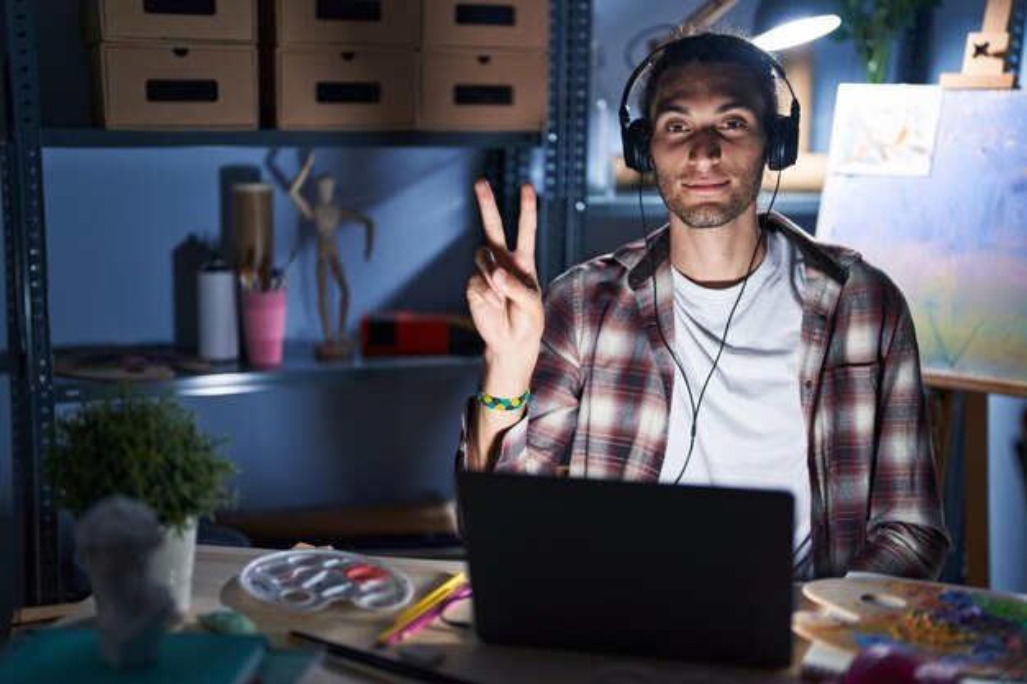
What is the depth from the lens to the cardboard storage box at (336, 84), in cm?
256.6
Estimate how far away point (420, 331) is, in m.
2.820
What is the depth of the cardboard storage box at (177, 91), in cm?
243.9
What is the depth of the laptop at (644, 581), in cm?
117.0
